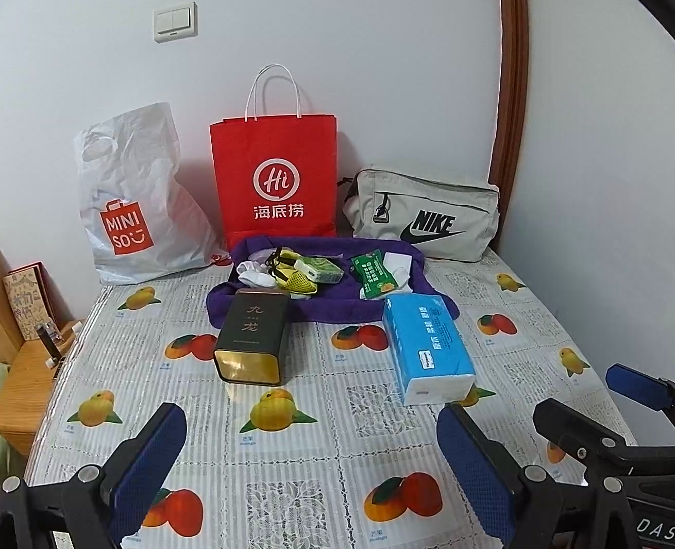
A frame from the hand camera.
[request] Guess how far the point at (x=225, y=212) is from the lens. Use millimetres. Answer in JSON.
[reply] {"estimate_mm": 592}
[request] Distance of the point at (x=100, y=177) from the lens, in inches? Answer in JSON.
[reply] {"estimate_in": 15.4}
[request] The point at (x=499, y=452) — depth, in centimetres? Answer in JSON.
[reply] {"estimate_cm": 7.5}
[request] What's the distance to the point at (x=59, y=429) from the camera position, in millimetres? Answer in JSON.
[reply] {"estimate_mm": 258}
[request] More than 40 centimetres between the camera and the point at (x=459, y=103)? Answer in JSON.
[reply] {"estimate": true}
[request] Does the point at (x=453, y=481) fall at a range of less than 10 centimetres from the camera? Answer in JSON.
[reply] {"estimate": false}
